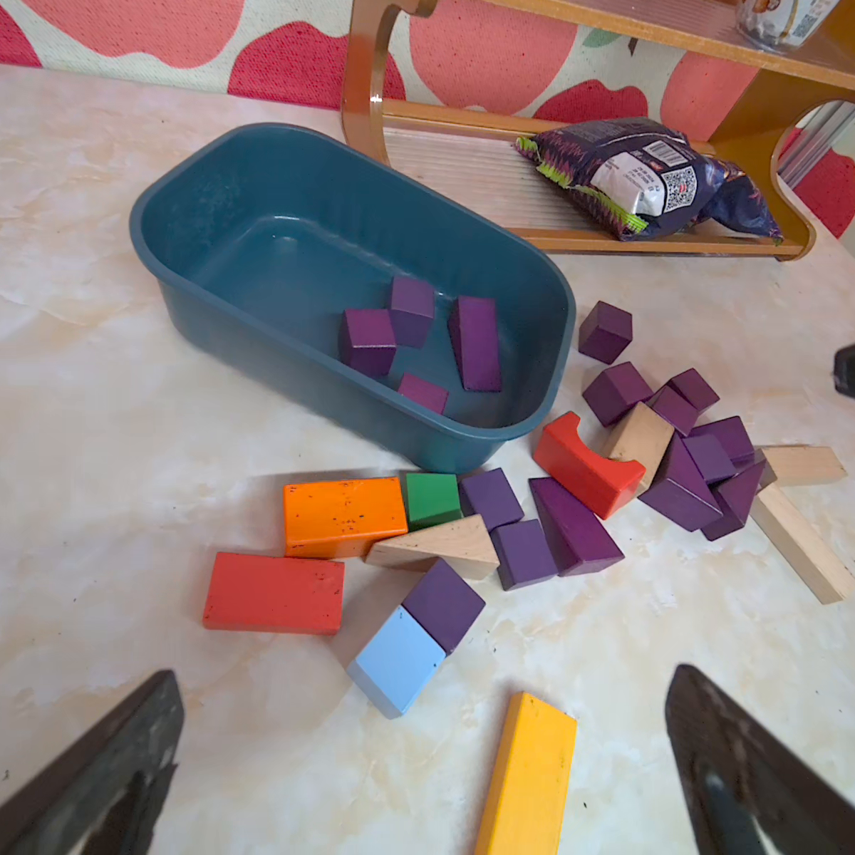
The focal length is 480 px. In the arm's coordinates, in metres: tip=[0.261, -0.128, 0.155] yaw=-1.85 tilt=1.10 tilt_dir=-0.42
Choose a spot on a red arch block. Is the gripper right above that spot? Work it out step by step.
Red arch block: at (587, 462)
Spot straight below the gripper: (334, 736)
Offset right in the image ≈ 0.130 m
Offset up in the image ≈ 0.127 m
Image right, in the arm's axes = (cos(yaw), sin(yaw)) = (cos(-1.85), sin(-1.85)) = (-0.276, -0.961)
Image up, in the arm's axes = (-sin(yaw), cos(yaw)) = (0.961, -0.276)
Move = offset right * image right + offset up * image up = 0.130 * (-0.276, -0.961) + 0.127 * (0.961, -0.276) = (0.086, -0.160) m
Goal = tip + move = (0.261, -0.128) + (0.086, -0.160) = (0.347, -0.288) m
Length of the move = sqrt(0.086^2 + (-0.160)^2) = 0.182 m
Lined up (within 0.02 m)? 0.182 >= 0.02, so no
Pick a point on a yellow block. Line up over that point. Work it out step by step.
Yellow block: at (526, 769)
Spot straight below the gripper: (334, 736)
Offset right in the image ≈ 0.083 m
Offset up in the image ≈ -0.011 m
Image right, in the arm's axes = (cos(yaw), sin(yaw)) = (cos(-1.85), sin(-1.85)) = (-0.276, -0.961)
Image up, in the arm's axes = (-sin(yaw), cos(yaw)) = (0.961, -0.276)
Move = offset right * image right + offset up * image up = 0.083 * (-0.276, -0.961) + (-0.011) * (0.961, -0.276) = (-0.033, -0.077) m
Goal = tip + move = (0.261, -0.128) + (-0.033, -0.077) = (0.228, -0.205) m
Length of the move = sqrt((-0.033)^2 + (-0.077)^2) = 0.084 m
Lined up already (within 0.02 m)? 0.084 >= 0.02, so no
